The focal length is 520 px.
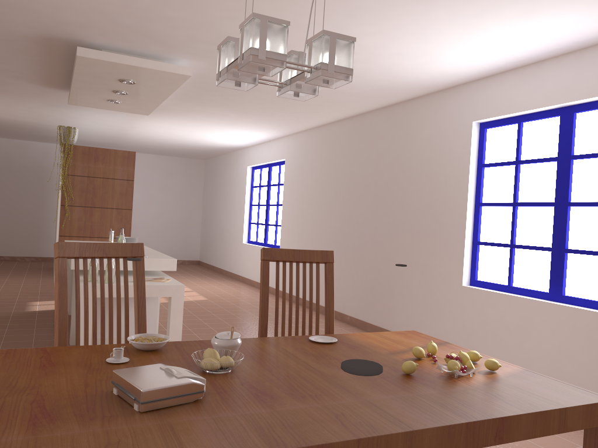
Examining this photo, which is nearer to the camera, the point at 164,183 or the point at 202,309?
the point at 202,309

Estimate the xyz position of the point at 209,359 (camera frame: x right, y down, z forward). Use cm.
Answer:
(-26, 39, 148)

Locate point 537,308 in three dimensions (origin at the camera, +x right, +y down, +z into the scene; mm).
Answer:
(1755, 625, 3811)

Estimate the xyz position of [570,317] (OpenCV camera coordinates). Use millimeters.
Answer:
(1874, 642, 3569)

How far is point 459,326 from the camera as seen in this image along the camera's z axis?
4512 millimetres

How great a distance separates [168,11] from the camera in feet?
11.1

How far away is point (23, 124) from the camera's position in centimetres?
854

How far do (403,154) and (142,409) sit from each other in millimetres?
4595

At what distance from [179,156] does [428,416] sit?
11159 millimetres

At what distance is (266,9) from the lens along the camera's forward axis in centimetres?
324

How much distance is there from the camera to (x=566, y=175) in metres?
3.75

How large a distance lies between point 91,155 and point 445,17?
520cm

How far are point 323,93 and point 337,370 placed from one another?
4.11 meters

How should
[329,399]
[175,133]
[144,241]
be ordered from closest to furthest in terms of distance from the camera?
[329,399] → [175,133] → [144,241]

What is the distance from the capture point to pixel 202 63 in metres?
4.48

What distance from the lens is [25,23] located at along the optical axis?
12.3 feet

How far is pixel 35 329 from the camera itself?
4.91 metres

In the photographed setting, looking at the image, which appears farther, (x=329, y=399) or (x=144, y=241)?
(x=144, y=241)

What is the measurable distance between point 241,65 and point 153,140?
340 inches

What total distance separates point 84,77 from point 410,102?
314cm

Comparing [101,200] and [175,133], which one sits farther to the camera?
[175,133]

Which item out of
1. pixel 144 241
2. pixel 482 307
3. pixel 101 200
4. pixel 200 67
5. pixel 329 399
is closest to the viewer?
pixel 329 399

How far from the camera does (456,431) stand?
1199mm
